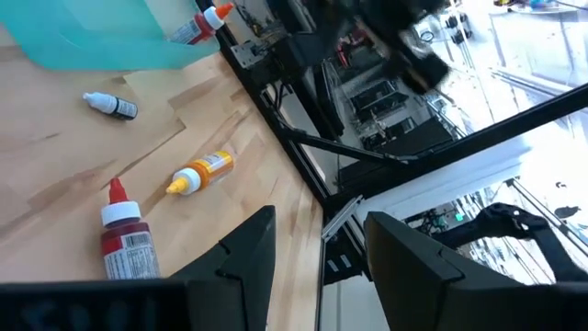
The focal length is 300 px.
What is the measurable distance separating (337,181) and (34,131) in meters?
0.617

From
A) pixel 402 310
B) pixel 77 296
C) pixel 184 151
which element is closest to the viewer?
pixel 77 296

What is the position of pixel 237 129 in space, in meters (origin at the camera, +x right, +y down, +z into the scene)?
(-0.103, -0.072, 0.521)

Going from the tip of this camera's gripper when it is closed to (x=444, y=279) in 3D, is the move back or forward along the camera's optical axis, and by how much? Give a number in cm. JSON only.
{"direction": "back", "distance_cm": 4.9}

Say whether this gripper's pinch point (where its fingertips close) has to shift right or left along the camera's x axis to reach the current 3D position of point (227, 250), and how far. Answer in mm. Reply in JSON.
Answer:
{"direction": "left", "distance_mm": 27}

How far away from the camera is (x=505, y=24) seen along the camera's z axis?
3481 mm

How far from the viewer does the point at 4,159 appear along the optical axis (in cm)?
19.9

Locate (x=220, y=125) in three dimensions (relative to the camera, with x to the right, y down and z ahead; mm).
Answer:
(-122, -72, 475)

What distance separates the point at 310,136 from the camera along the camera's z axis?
0.673 m

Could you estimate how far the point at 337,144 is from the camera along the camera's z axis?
66.8cm

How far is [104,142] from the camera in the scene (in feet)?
0.896

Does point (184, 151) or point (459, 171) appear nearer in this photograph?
point (184, 151)

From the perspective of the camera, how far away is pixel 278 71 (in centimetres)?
64.3

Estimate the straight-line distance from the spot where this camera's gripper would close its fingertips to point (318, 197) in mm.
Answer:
621

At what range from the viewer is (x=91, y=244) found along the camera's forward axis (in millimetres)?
225

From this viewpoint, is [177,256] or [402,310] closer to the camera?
[402,310]

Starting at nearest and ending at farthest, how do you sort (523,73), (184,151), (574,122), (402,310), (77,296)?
(77,296) → (402,310) → (184,151) → (574,122) → (523,73)

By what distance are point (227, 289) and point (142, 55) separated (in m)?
0.362

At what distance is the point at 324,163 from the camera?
80.3cm

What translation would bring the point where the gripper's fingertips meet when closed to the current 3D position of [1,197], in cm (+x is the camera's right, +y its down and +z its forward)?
(-20.0, -0.2, 8.0)

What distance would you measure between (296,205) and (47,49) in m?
0.450

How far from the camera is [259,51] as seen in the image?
64.9cm

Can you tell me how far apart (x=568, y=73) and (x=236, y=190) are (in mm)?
3978

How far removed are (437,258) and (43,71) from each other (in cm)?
32.5

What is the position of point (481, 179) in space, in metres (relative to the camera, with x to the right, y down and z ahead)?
(1.916, 0.094, 3.059)

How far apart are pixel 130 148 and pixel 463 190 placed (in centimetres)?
341.7

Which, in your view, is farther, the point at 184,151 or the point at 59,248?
the point at 184,151
